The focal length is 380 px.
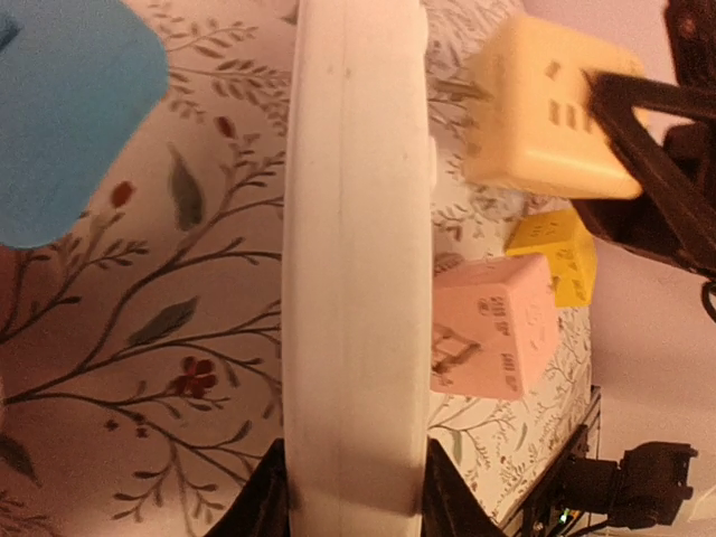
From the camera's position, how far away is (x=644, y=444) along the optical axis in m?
0.287

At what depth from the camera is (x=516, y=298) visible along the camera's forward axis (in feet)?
0.511

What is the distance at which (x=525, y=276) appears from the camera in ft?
0.541

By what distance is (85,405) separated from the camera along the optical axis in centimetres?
9.2

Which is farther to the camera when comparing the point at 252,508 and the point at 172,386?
the point at 172,386

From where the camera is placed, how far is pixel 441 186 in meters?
0.230

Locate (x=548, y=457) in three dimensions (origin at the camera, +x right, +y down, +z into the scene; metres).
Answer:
(0.205, 0.204, 0.332)

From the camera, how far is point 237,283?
0.135m

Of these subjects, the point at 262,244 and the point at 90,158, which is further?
the point at 262,244

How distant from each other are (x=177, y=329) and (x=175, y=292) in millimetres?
12

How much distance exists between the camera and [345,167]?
0.245 ft

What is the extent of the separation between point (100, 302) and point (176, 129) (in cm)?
6.6

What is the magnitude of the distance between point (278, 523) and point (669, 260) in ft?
0.571

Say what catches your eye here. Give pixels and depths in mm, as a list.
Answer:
- beige plug (538, 113): 100 mm
- power strip (356, 280): 73 mm

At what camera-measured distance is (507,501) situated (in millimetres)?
262

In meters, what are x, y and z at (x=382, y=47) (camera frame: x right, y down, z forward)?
(0.006, -0.049, 0.077)

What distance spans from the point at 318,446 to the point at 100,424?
7.7 centimetres

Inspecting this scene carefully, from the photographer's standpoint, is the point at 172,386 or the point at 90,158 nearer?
the point at 90,158
